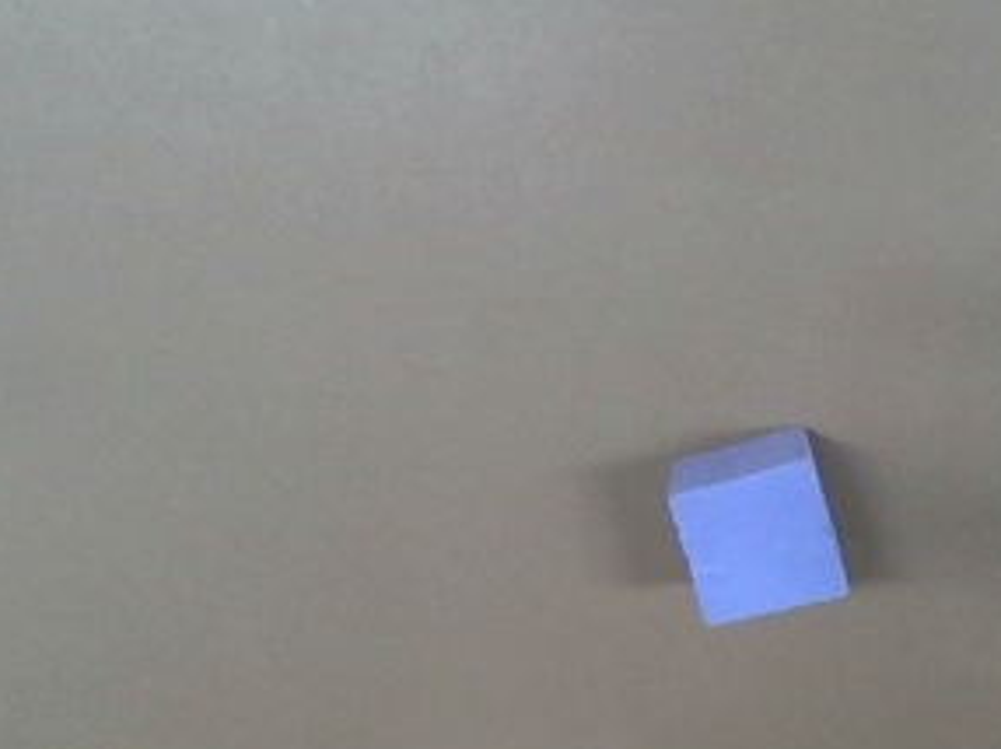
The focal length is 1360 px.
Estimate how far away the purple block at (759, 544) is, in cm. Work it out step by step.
True size ≈ 6.9 cm
Endpoints: (734, 446), (776, 609)
Size in the image = √((776 - 734)² + (609 - 446)²) = 168 px
Depth = focal length · true size / size in the image = 1360 · 6.9 / 168 = 55.9 cm
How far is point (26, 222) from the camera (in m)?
0.613
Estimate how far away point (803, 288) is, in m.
0.588
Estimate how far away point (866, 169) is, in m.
0.577
